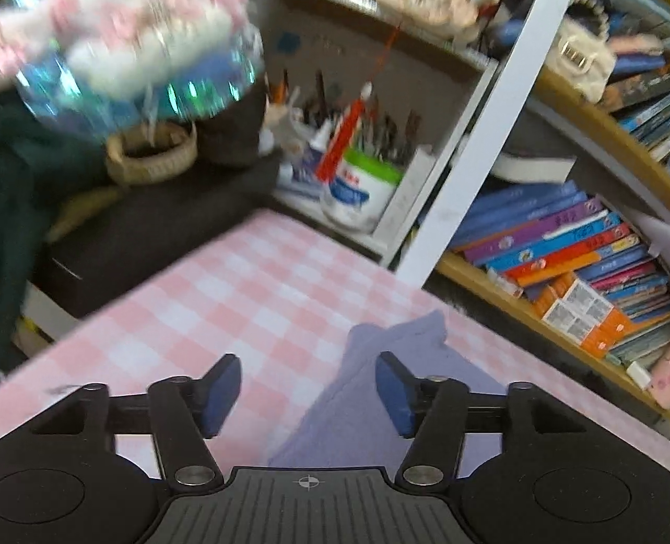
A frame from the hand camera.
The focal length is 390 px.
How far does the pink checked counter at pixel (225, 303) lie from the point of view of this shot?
Depth: 29.0 centimeters.
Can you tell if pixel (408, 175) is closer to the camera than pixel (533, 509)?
No
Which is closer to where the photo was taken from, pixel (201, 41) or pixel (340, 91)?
The nearer one is pixel (201, 41).
